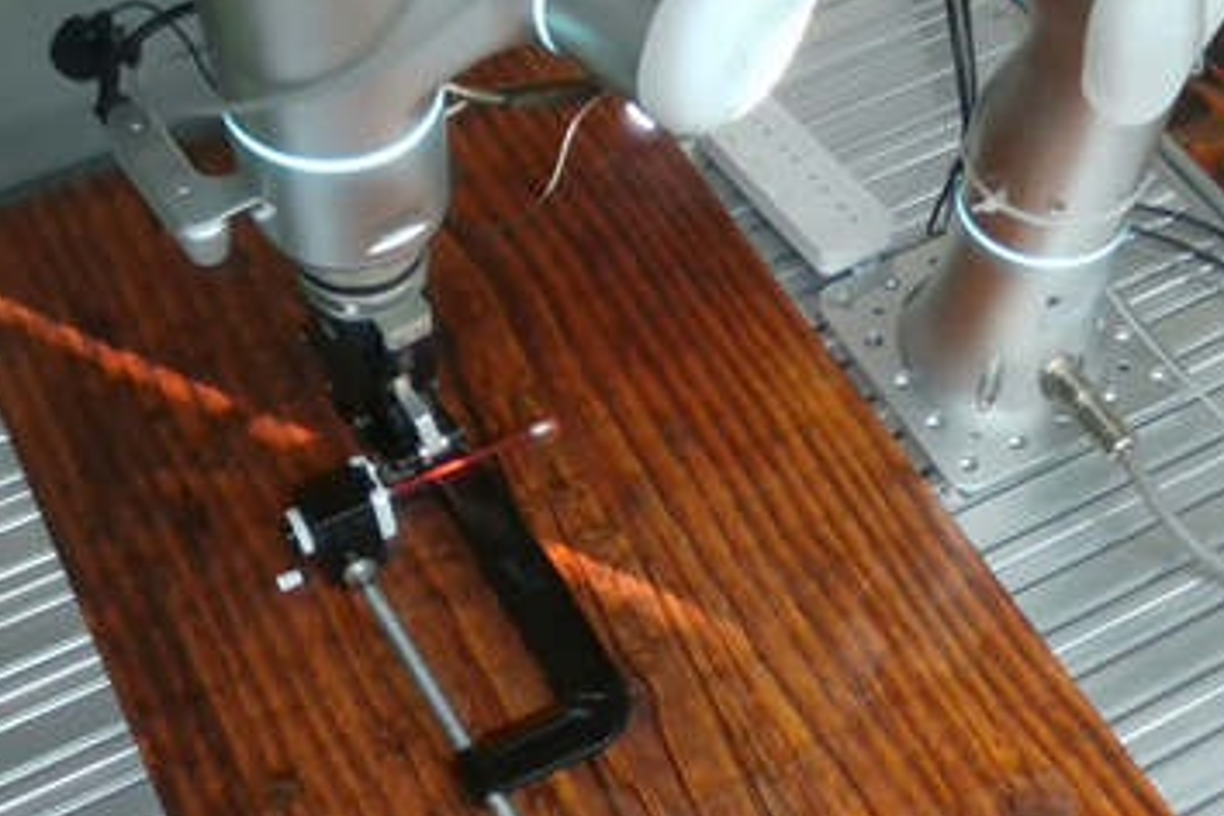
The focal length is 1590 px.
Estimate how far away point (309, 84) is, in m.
0.658
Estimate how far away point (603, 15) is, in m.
0.657
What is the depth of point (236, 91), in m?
0.678
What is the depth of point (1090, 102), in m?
0.981
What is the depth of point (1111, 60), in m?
0.940
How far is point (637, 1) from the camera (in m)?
0.646
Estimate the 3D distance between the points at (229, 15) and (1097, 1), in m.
0.515
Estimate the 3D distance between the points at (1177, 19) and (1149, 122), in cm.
9.2
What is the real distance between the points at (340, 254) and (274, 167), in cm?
5.7
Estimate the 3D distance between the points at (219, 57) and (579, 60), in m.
0.151
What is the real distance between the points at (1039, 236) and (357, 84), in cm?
57.1
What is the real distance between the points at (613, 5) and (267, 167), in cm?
17.5
